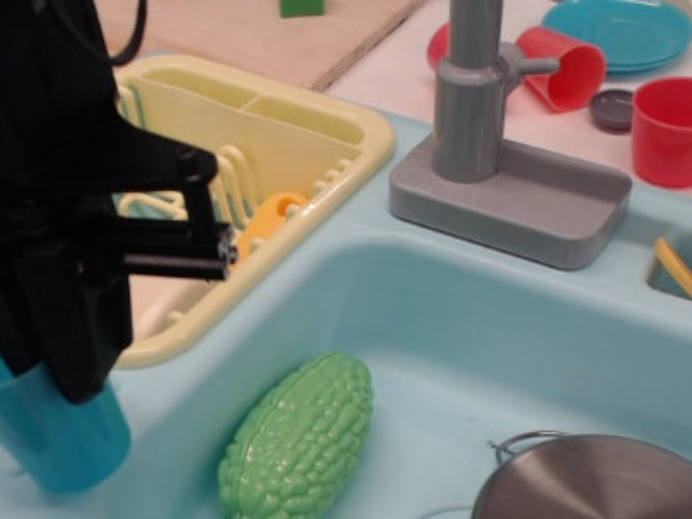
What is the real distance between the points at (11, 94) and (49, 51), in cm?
1.8
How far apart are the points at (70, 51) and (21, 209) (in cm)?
4.2
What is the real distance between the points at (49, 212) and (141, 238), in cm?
2.9
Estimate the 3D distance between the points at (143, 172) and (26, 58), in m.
0.033
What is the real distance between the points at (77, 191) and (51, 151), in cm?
1.1
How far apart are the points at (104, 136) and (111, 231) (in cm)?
2.2
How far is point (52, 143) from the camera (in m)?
0.235
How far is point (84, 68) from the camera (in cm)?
24.5
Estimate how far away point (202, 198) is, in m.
0.235
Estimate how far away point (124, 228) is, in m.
0.248
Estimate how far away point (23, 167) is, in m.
0.230
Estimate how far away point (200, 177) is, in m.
0.228
